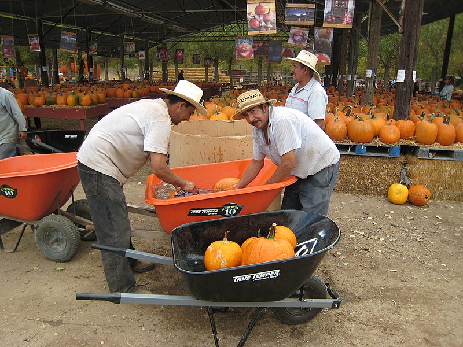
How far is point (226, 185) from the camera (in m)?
3.498
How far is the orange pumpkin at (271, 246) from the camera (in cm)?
226.8
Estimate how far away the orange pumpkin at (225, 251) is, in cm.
234.8
